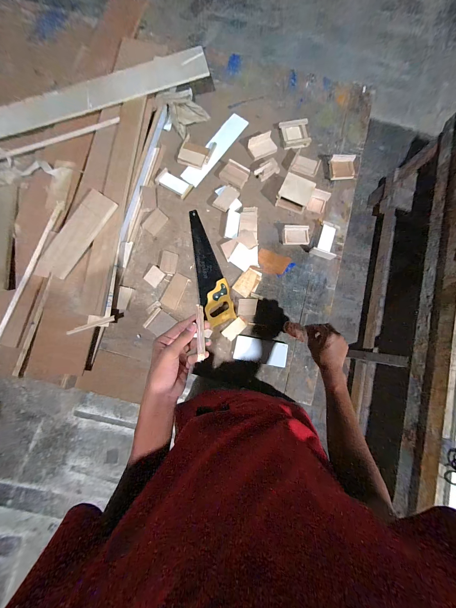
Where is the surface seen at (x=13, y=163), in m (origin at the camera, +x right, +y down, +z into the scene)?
(-0.740, -0.483, 0.791)

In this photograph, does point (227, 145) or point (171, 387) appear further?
point (227, 145)

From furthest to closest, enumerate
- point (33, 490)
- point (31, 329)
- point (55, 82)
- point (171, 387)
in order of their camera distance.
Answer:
point (33, 490)
point (55, 82)
point (31, 329)
point (171, 387)

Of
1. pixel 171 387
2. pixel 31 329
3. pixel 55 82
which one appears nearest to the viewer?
pixel 171 387

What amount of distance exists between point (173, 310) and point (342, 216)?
67.1 centimetres

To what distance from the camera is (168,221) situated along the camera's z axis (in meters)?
0.807

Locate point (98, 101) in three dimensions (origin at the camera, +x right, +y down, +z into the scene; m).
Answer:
(-0.445, -0.696, 0.788)

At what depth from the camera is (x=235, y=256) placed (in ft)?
2.536

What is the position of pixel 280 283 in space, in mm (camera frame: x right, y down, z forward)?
(180, -71, 782)

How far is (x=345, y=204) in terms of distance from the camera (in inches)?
32.69

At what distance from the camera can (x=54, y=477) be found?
136.7 cm

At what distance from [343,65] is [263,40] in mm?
697

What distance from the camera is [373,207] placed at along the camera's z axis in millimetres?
1705

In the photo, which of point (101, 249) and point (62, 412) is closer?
point (101, 249)

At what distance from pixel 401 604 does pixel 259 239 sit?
788mm

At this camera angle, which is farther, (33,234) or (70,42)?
(70,42)

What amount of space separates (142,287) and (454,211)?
1.268m

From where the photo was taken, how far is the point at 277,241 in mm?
806

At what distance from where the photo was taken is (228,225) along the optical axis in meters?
0.789

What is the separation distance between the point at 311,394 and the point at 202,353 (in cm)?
51.2

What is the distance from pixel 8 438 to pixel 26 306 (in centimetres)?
121.4

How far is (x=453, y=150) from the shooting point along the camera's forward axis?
3.415 ft

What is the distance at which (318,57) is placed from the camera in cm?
188.5
